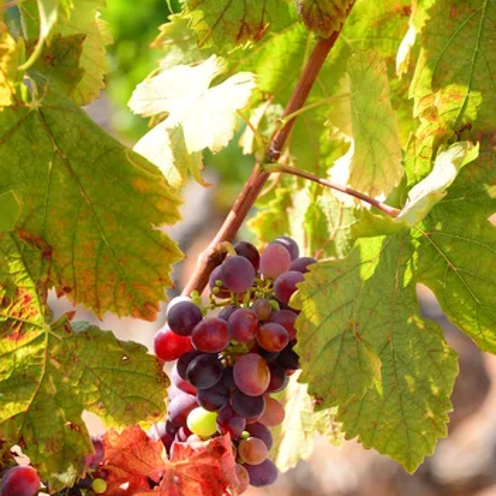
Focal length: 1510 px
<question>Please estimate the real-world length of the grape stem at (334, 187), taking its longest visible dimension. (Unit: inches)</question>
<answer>2.4 inches.</answer>
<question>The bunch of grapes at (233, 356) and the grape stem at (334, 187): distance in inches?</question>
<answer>3.4 inches.</answer>
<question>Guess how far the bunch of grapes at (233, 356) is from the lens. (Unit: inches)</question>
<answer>25.5 inches.</answer>
